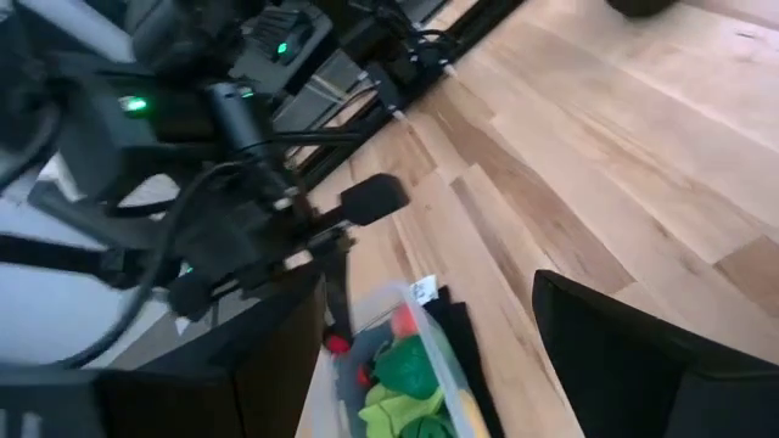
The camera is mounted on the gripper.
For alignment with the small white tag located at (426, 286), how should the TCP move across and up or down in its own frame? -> 0.019 metres to the right, then 0.160 metres down.
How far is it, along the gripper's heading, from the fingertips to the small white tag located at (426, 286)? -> ~0.276 metres.
